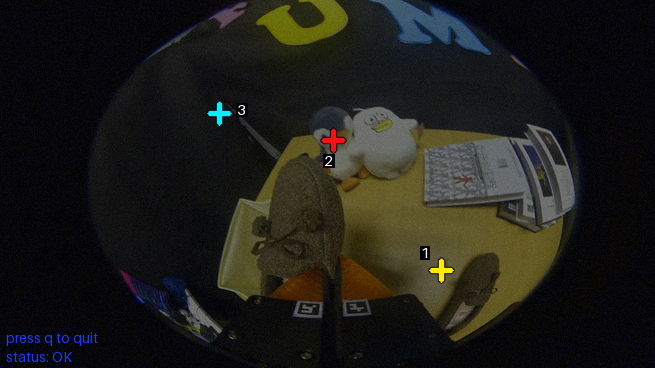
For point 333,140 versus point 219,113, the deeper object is point 219,113.
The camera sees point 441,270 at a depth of 259 mm.
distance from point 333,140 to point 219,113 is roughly 837 mm
